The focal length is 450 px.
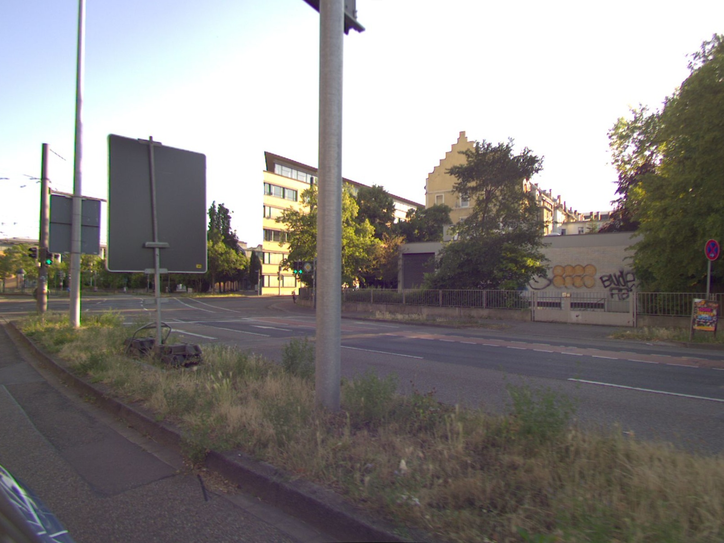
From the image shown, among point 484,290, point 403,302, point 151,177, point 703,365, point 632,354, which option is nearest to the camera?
point 151,177

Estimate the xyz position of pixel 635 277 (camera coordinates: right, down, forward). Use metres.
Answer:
(17.42, 0.39, 28.05)

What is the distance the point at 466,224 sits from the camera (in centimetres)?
2222

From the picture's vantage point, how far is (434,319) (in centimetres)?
2272

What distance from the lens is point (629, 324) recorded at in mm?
16886

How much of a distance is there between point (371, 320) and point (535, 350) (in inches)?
477

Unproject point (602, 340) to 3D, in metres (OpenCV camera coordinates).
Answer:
(7.68, 2.15, 14.14)

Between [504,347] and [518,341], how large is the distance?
74.5 inches

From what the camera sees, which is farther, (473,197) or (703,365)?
(473,197)

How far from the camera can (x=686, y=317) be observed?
1563 cm

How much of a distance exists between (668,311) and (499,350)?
11.3 metres

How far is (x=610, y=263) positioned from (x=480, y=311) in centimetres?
1337

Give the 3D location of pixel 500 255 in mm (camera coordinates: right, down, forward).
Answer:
(6662, -733, 21401)

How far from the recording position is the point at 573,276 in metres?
30.2

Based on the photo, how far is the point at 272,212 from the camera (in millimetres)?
71844

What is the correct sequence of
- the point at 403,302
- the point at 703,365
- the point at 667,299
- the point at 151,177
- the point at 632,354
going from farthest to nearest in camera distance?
the point at 403,302 > the point at 667,299 > the point at 632,354 > the point at 703,365 > the point at 151,177

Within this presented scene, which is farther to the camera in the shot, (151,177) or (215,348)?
(215,348)

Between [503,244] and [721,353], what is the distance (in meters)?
11.0

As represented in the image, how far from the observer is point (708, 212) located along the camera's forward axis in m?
14.4

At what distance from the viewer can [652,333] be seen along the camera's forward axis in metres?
14.4

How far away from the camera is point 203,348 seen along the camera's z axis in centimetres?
1093

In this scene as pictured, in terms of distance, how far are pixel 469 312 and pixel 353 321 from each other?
19.1 feet

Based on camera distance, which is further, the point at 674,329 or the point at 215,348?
the point at 674,329
